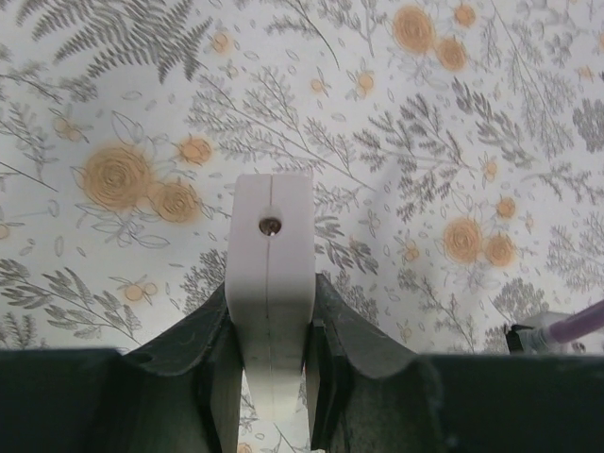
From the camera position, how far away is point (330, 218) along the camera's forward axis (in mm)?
315

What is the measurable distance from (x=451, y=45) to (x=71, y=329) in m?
0.37

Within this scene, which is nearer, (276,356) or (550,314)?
(276,356)

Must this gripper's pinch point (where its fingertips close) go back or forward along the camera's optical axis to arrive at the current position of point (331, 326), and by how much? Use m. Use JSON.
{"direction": "back", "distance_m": 0.052}

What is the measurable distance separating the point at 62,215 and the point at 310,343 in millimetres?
219

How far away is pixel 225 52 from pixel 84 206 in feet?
0.48

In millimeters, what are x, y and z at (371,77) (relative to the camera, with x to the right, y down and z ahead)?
(55, -119, 329)

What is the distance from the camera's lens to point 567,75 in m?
0.40

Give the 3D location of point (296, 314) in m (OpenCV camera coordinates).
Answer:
(-0.001, 0.021, 0.096)

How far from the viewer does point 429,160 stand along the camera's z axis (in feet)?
1.13

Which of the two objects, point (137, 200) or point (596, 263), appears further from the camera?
point (596, 263)

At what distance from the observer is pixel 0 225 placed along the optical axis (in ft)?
0.80

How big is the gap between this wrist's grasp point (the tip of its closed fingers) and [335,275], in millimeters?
171

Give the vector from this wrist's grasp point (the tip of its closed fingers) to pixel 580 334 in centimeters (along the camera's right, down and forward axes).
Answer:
(13.0, 2.7, 3.2)

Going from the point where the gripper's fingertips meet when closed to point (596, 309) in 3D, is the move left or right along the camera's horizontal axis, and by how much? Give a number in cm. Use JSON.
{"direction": "right", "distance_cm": 13.0}

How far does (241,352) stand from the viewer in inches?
4.32

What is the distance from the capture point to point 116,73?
0.881 ft

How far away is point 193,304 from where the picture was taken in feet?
0.92

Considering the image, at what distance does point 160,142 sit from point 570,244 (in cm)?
37.9

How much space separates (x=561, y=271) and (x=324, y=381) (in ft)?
1.25

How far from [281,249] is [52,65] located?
0.829 feet

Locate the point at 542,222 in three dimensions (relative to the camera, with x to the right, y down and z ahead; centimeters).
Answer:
(22.2, -0.4, 38.3)

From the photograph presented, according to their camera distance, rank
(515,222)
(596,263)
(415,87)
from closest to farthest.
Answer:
(415,87), (515,222), (596,263)

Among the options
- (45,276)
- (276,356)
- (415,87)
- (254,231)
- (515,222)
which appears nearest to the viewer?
(254,231)

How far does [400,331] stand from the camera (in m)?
0.33

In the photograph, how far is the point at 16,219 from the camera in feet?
0.81

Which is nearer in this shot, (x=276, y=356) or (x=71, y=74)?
(x=276, y=356)
